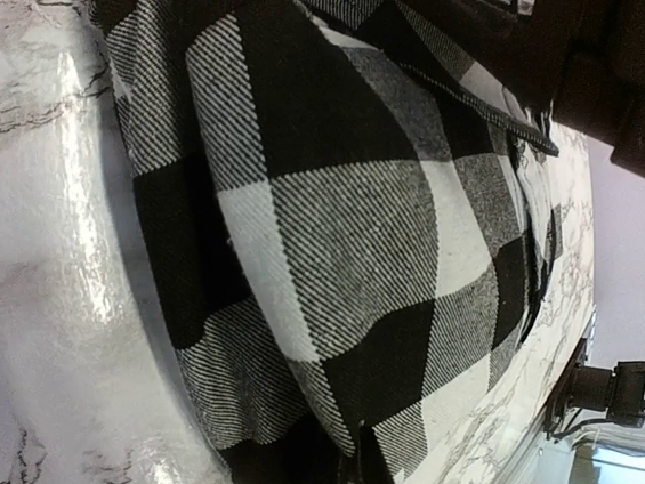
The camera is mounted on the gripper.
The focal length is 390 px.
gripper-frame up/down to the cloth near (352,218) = up 0.059 m
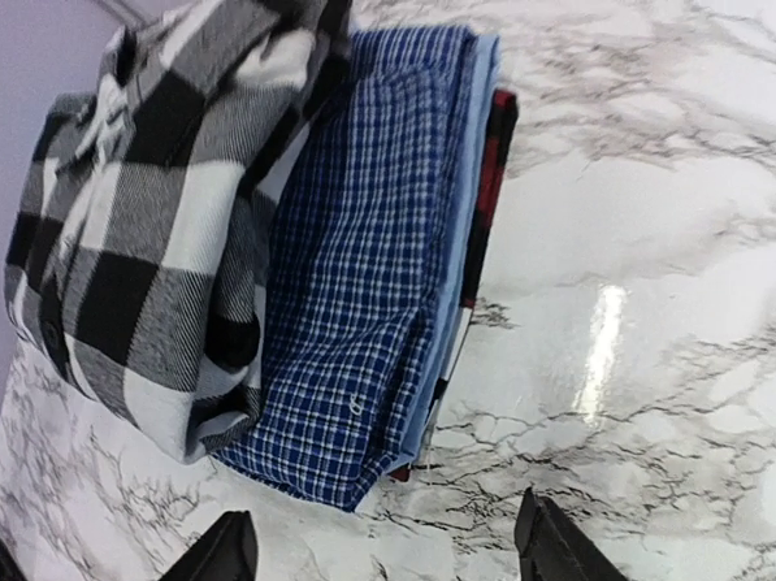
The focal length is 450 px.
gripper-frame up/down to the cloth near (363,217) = up 0.044 m
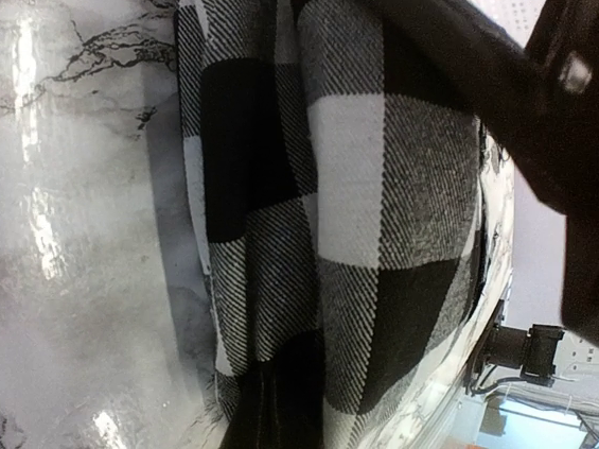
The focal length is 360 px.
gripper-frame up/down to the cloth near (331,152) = up 0.069 m
